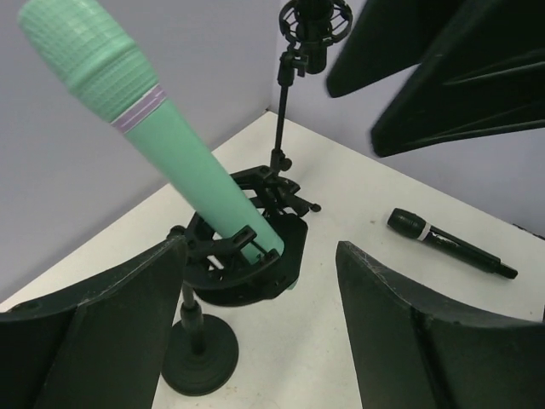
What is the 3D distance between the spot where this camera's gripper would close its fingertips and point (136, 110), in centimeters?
10.3

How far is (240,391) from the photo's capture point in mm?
446

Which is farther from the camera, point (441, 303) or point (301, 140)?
point (301, 140)

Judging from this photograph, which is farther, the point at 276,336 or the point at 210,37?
the point at 210,37

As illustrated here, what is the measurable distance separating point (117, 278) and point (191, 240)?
0.128 metres

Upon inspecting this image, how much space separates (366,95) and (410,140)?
2.273 ft

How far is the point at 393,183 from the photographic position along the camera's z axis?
745 millimetres

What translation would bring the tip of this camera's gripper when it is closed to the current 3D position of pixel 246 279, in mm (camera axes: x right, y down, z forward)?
(-10, 26, 55)

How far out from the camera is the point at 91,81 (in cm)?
16.9

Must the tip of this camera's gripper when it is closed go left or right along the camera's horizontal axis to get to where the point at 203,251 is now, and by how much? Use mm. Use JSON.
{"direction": "left", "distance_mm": 38}

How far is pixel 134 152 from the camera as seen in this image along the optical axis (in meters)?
0.594

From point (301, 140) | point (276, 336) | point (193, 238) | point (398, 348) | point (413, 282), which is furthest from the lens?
point (301, 140)

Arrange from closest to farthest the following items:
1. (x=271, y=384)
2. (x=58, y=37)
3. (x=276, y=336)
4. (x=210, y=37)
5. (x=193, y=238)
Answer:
(x=58, y=37), (x=193, y=238), (x=271, y=384), (x=276, y=336), (x=210, y=37)

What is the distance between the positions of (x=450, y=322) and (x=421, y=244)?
63.2cm

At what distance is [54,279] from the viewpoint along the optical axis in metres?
0.528

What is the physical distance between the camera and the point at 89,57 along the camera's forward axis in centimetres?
16.5

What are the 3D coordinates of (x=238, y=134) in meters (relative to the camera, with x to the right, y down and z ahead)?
(-0.077, -0.180, 0.815)

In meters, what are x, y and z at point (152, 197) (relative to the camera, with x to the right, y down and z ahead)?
(-0.233, -0.022, 0.661)

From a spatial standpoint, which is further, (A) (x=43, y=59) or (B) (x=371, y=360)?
(A) (x=43, y=59)

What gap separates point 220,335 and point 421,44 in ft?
1.410

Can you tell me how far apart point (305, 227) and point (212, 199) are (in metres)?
0.080

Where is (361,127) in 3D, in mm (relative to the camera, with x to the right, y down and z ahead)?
(224, -199, 824)

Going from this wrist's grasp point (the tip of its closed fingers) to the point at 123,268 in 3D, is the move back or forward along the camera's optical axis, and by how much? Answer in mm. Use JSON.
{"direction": "back", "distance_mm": 46}

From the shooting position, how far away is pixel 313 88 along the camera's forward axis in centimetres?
83.7

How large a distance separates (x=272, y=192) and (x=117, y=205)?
46.8cm

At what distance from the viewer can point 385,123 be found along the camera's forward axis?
13.7 centimetres

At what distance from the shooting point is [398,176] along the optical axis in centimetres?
76.1
